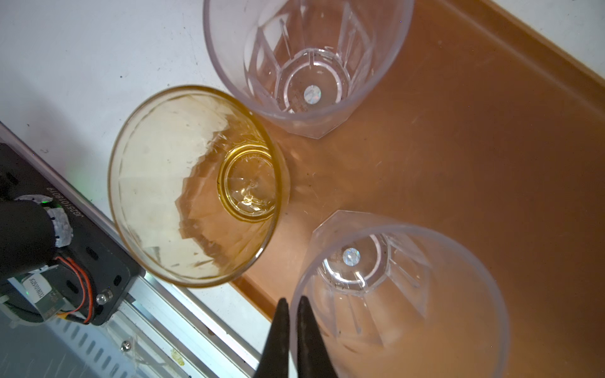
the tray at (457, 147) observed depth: 16 cm
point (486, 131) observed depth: 15 cm
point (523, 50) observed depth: 15 cm
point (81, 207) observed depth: 21 cm
